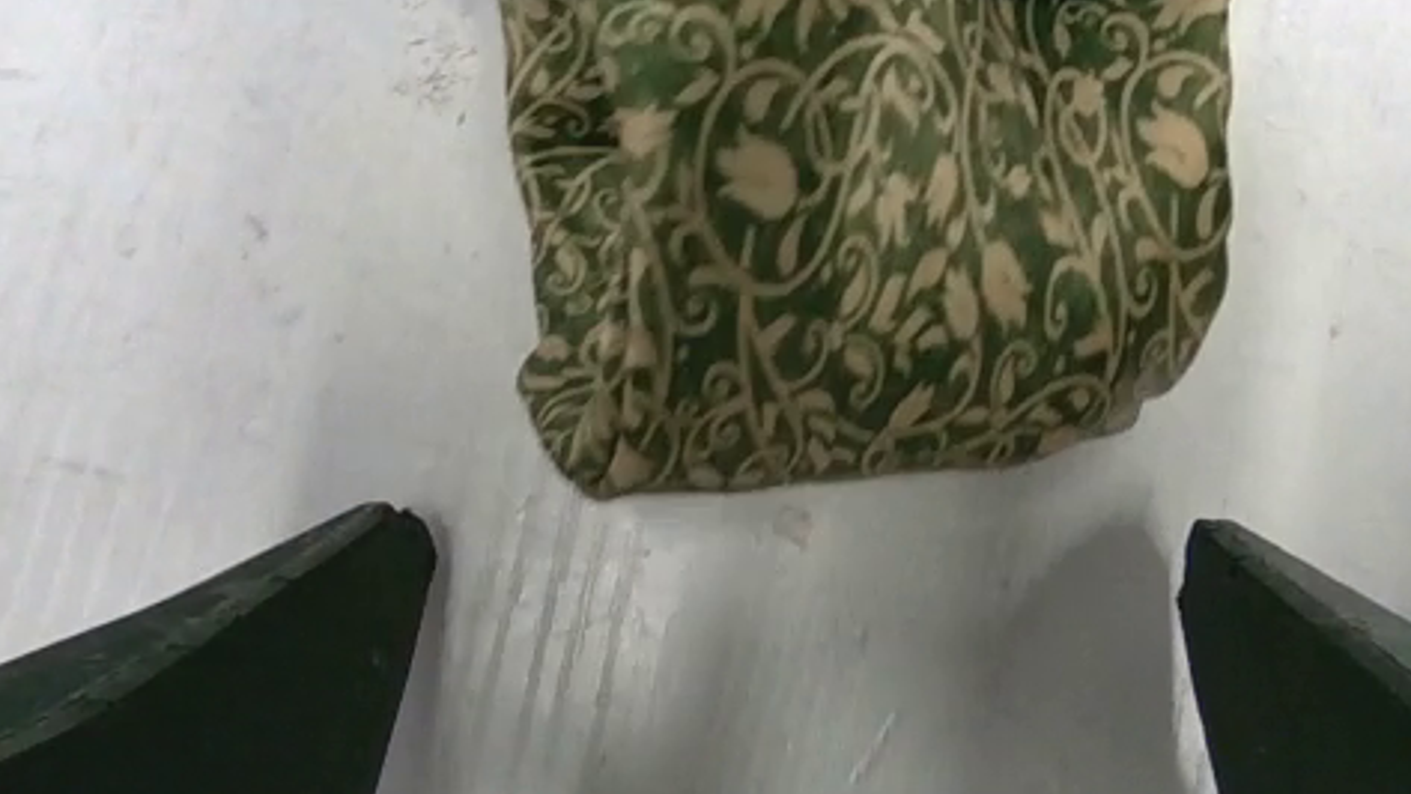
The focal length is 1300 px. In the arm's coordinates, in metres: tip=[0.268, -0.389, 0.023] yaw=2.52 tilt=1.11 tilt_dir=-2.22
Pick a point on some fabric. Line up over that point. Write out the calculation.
Fabric: at (878, 192)
Going straight down, the gripper lands at: (794, 550)
Gap right in the image ≈ 0.006 m
Gap up in the image ≈ 0.025 m
Image right, in the arm's axes = (cos(yaw), sin(yaw)) = (cos(2.52), sin(2.52)) = (-0.813, 0.582)
Image up, in the arm's axes = (-sin(yaw), cos(yaw)) = (-0.582, -0.813)
Move = gap right × image right + gap up × image up = 0.006 × (-0.813, 0.582) + 0.025 × (-0.582, -0.813) = (-0.019, -0.017) m
Goal = tip + move = (0.268, -0.389) + (-0.019, -0.017) = (0.249, -0.406) m
Length of the move = √((-0.019)² + (-0.017)²) = 0.025 m
Lined up before moving (within 0.02 m)? 0.025 ≥ 0.02, so no
